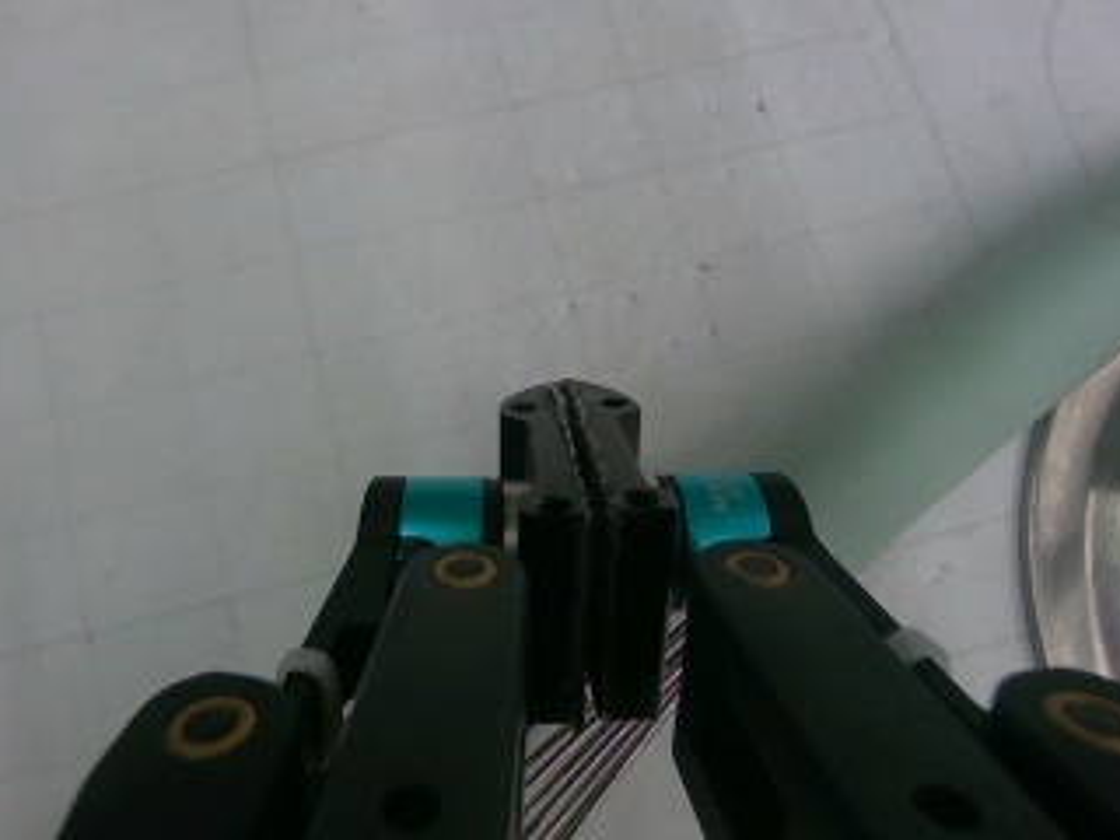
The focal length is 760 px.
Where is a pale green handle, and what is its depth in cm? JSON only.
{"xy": [1051, 306], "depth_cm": 11.8}
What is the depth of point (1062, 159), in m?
0.14
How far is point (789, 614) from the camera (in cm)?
6.1
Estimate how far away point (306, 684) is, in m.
0.06
